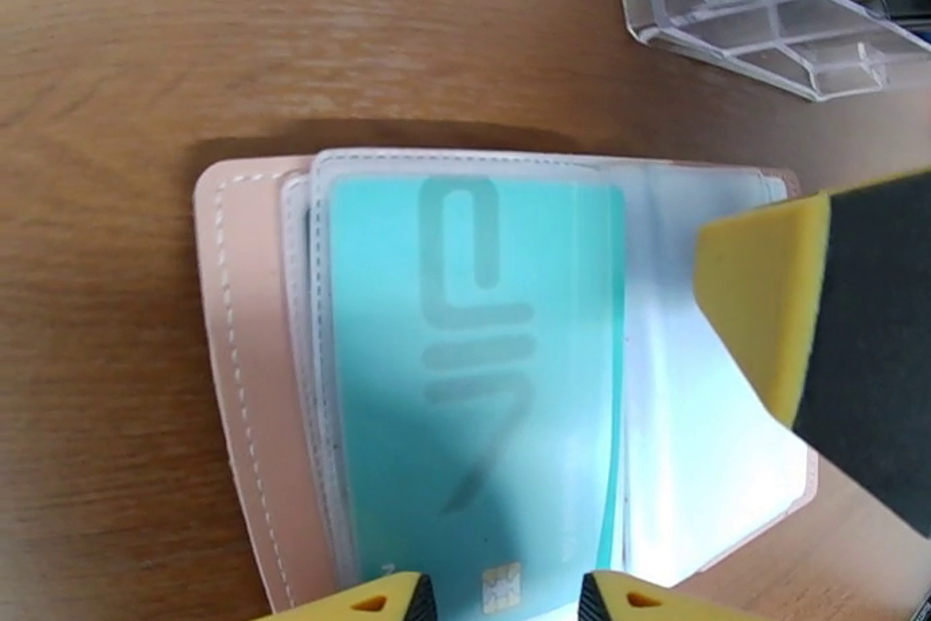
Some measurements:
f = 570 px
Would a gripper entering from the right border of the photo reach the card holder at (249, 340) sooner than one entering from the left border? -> no
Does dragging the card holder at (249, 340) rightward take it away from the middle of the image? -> no
